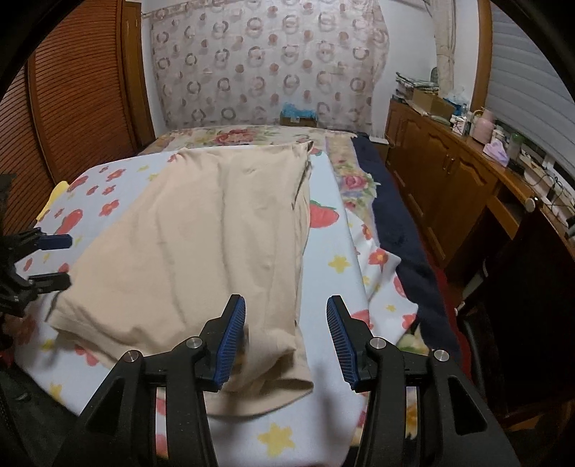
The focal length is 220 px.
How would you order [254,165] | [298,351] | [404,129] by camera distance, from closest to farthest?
[298,351], [254,165], [404,129]

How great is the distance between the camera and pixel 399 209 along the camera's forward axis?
721 mm

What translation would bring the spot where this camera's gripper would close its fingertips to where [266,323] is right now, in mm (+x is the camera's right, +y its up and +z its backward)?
(-15, -17, -16)

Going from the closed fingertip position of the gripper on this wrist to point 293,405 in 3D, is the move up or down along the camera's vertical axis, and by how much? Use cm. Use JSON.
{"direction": "down", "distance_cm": 7.4}

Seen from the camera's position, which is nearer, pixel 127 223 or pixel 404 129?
pixel 127 223

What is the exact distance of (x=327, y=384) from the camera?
13.5 centimetres

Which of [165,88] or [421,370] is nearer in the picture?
[421,370]

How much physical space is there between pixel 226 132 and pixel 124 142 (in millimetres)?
698

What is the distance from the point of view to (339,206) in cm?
27.6

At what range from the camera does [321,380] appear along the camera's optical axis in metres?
0.137

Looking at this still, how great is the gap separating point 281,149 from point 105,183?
0.388 meters

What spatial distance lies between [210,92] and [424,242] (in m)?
2.231

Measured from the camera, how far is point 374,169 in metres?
0.936

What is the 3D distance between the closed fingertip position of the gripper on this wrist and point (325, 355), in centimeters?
5.9

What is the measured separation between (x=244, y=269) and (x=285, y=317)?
2.17 inches

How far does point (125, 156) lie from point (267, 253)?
1.461 m

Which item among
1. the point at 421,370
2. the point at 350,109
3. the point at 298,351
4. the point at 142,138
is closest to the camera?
the point at 421,370

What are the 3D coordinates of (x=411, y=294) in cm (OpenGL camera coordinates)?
(31.4, -12.3, -48.7)

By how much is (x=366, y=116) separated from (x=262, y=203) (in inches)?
81.50

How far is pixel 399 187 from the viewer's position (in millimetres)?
1671

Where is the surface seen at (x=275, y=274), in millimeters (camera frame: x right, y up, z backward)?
(-10, -24, -177)

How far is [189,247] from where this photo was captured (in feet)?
0.676

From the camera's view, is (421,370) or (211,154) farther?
(211,154)

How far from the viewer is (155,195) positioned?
0.927 feet

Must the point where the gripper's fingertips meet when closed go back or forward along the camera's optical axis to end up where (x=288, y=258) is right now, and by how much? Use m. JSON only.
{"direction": "forward", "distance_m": 0.060}

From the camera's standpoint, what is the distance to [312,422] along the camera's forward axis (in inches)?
4.52

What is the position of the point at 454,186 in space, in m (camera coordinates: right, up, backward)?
(0.922, 0.326, -0.933)
